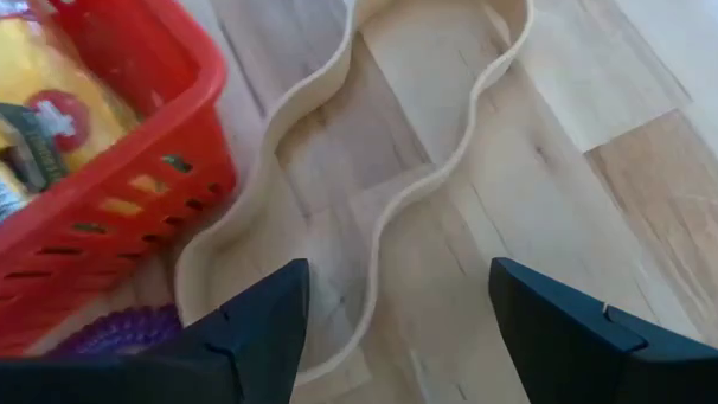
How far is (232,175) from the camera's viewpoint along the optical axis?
10.9 centimetres

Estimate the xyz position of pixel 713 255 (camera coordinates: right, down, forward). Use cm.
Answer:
(10.3, 1.5, 10.6)

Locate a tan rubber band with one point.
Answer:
[376, 196]

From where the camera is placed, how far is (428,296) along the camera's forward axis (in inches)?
4.23

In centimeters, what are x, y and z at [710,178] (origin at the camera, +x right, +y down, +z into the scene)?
(10.7, -0.7, 11.2)

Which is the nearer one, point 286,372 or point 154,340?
point 286,372

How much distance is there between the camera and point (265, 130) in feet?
0.385

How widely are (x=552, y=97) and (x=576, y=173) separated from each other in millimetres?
26

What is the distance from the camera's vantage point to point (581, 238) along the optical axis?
0.110 metres

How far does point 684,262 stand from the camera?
0.106m

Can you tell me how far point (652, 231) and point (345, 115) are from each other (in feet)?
0.324

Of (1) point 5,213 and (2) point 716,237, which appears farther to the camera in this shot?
(2) point 716,237

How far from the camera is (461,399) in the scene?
10.0 cm

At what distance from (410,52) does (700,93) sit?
95 mm

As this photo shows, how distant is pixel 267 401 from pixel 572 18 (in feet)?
0.485

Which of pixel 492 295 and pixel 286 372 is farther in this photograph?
pixel 492 295

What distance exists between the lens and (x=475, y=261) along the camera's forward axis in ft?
0.359

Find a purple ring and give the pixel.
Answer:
(115, 331)

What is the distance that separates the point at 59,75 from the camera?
96 millimetres
